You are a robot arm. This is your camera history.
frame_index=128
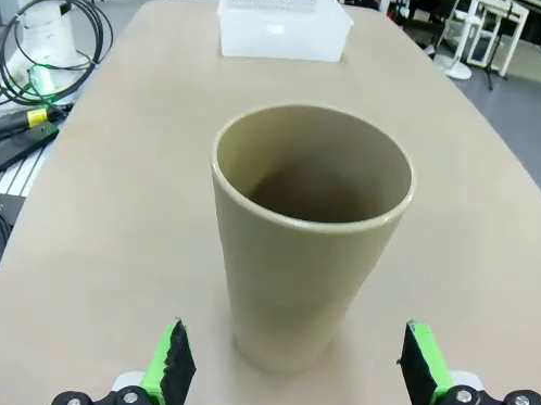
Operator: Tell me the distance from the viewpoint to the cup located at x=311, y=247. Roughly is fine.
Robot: 14 cm
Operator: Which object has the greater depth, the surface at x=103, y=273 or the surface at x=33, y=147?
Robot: The surface at x=33, y=147
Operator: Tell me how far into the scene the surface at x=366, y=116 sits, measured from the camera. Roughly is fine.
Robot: 50 cm
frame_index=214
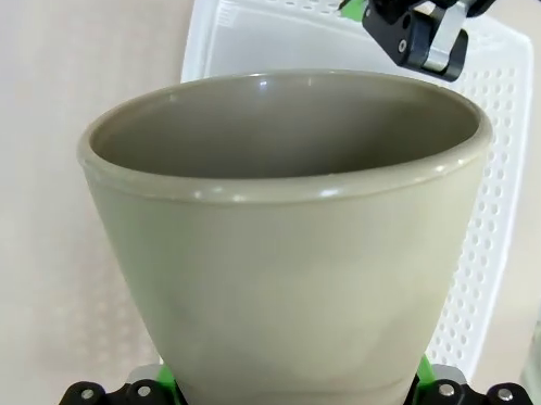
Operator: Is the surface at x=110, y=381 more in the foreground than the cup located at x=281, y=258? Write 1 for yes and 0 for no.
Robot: 0
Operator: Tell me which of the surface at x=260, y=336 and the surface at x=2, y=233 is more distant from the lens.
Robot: The surface at x=2, y=233
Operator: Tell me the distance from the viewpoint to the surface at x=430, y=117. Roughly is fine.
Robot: 9 cm
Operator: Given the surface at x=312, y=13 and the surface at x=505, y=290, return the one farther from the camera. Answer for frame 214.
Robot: The surface at x=505, y=290
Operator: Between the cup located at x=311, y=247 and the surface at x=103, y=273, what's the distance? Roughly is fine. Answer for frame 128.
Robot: 22 cm
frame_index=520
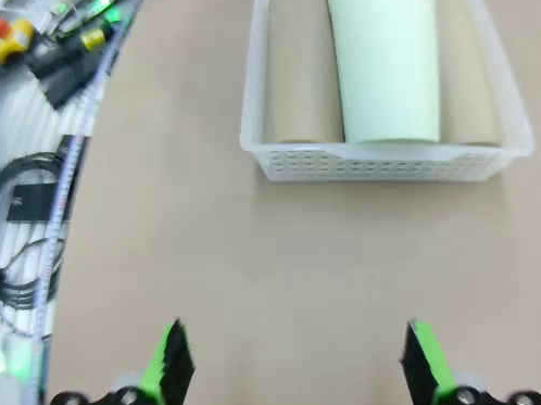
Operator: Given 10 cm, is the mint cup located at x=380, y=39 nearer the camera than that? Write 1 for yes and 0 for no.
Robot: 0
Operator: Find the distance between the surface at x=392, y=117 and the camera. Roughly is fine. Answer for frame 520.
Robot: 24 cm
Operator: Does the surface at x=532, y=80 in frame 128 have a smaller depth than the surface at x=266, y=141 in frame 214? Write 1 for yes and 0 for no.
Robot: 0
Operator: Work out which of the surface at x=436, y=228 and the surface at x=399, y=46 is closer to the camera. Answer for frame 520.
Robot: The surface at x=399, y=46
